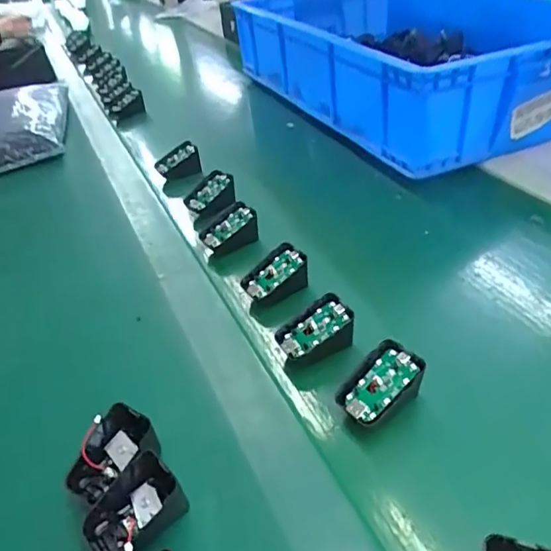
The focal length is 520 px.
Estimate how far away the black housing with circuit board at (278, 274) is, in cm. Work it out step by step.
Edge pixels: (252, 299), (306, 255)
Actual span ≈ 7.3 cm
Apparent span = √((306 − 252)² + (299 − 255)²) = 70 px
Depth = focal length × actual span / apparent span = 520 × 7.3 / 70 = 54.2 cm
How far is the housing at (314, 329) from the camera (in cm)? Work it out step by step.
Edge pixels: (286, 358), (353, 312)
Actual span ≈ 7.4 cm
Apparent span = √((353 − 286)² + (358 − 312)²) = 81 px
Depth = focal length × actual span / apparent span = 520 × 7.4 / 81 = 47.5 cm
